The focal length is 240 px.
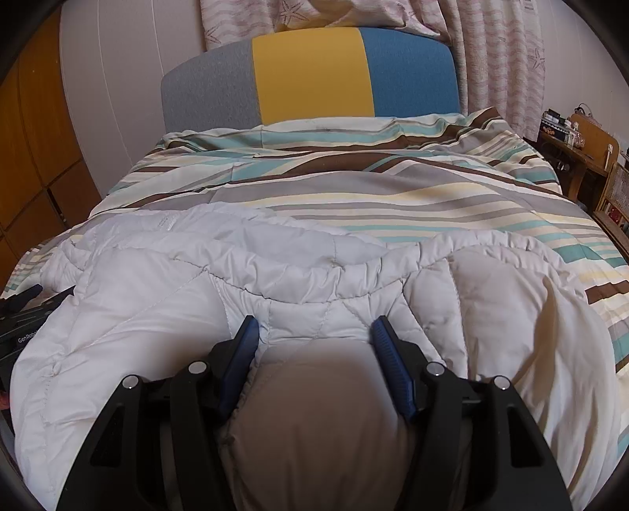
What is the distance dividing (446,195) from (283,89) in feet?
2.221

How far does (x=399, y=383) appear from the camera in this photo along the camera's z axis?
0.070 metres

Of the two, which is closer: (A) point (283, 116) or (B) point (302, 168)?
(B) point (302, 168)

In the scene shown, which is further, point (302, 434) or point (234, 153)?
point (234, 153)

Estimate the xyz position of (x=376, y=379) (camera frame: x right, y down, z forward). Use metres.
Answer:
(0.024, 0.045, 0.085)

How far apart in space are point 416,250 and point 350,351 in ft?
0.215

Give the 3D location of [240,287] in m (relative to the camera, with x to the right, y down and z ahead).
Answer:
(-0.040, 0.013, 0.127)

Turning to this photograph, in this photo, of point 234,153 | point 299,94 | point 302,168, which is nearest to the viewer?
point 302,168

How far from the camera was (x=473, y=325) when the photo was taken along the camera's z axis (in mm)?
93

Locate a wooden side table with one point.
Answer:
(577, 177)

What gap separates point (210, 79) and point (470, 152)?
857 mm

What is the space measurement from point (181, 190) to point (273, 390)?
39.2 cm

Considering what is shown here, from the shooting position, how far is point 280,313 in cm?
11.7

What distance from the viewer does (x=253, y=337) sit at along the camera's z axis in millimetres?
102

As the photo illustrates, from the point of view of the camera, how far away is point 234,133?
2.120ft

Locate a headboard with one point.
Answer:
(311, 79)

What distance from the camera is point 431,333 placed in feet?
0.324

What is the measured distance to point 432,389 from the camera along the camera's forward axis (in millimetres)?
61

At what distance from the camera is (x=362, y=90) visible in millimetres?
630
